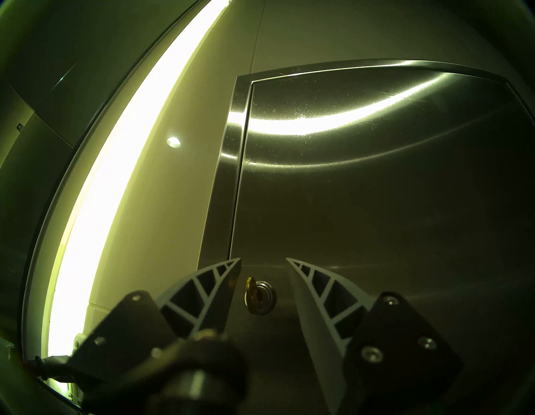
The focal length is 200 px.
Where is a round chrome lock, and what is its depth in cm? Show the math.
Location: (264, 295)
Edge pixels: (257, 315), (263, 281)
Apparent size = sqrt((263 - 257)^2 + (315 - 281)^2) = 35 px
Real size: about 2.3 cm
Distance = focal length * real size / apparent size = 200 * 2.3 / 35 = 13.1 cm
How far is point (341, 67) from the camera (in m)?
0.234
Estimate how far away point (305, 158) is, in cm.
18.2
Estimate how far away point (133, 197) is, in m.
0.216
